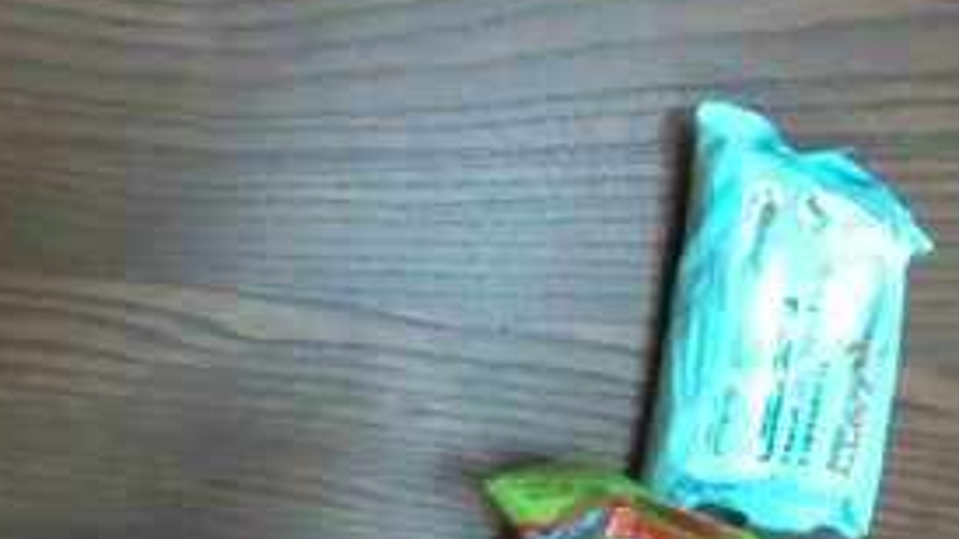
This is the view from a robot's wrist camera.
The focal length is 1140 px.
Measured along its longest side, the packet near 768,428 is about 11.3 cm.
The width across the packet near 768,428 works out to 6.9 cm.
